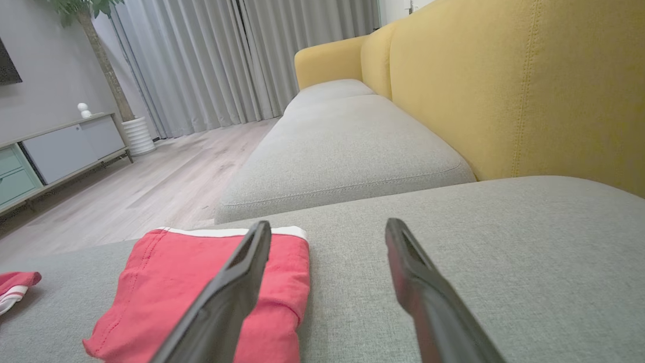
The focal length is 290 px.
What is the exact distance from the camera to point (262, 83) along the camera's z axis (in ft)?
11.40

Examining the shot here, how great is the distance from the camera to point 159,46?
11.013 feet

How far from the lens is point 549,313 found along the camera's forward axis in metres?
0.20

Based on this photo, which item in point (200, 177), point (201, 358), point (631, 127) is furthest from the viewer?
point (200, 177)

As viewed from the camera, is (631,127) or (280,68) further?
(280,68)

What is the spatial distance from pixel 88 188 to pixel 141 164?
495 mm

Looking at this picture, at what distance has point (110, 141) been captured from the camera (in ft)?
8.30

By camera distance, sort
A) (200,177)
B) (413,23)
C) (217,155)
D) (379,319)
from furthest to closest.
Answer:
(217,155)
(200,177)
(413,23)
(379,319)

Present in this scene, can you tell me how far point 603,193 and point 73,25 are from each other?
3.90m

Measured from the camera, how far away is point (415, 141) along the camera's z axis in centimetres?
68.4

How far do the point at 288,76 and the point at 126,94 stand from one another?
5.977ft

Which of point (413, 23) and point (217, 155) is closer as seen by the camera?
point (413, 23)

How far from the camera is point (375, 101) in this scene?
4.159 feet

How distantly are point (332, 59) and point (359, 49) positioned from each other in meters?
0.23

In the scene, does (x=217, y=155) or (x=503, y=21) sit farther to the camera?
(x=217, y=155)

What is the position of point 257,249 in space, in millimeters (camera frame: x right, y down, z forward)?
(-22, 22, 94)

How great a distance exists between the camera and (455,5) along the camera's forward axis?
0.68m

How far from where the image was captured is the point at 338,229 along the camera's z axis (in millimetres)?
349

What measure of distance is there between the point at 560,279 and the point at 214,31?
3.79 meters

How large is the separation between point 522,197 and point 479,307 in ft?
0.71

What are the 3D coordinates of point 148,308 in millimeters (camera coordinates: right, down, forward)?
(-129, 94, 204)

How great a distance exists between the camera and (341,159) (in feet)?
2.08

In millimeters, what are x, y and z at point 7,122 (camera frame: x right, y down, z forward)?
(-2271, -431, 2022)
